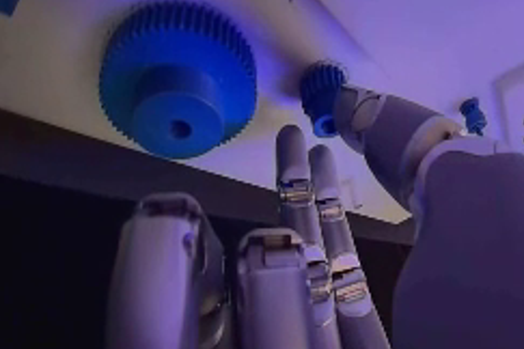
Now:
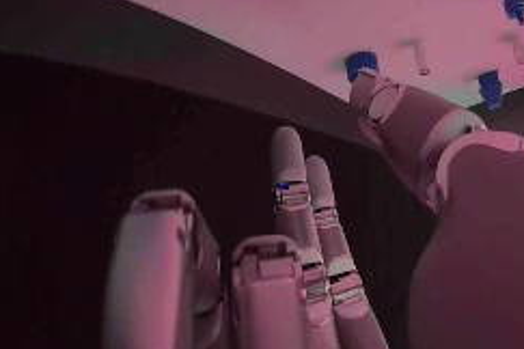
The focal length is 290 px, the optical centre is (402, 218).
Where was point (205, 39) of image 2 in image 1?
[220, 180]
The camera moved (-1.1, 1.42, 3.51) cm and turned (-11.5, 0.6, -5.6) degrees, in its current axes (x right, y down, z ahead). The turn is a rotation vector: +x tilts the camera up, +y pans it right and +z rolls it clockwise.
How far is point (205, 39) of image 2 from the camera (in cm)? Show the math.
Same point in image 1: (220, 180)
Lens distortion: too large to triangulate
Depth: about 13.1 cm
